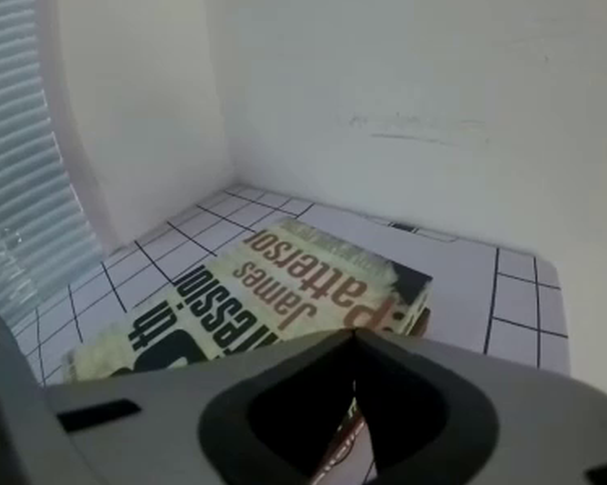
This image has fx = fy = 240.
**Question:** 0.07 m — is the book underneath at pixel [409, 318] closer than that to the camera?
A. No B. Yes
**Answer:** A

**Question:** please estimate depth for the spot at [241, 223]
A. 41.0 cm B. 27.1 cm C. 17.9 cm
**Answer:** A

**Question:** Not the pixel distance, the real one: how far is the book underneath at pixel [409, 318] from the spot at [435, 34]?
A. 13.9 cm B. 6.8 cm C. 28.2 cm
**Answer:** C

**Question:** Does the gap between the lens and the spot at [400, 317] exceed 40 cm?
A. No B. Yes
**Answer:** A

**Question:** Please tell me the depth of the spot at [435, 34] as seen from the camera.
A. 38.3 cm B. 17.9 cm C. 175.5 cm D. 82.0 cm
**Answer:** B

